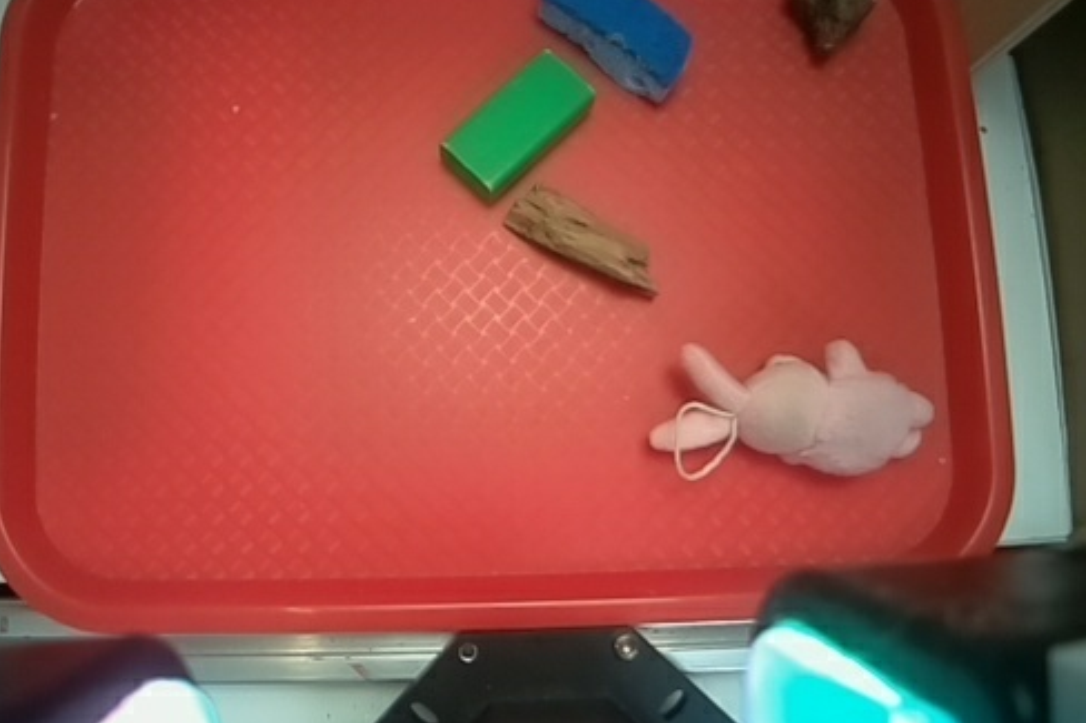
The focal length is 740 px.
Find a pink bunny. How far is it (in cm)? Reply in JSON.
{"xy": [844, 421], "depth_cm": 27.0}
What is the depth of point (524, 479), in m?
0.292
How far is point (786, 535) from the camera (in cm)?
29.2
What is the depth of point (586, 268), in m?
0.300
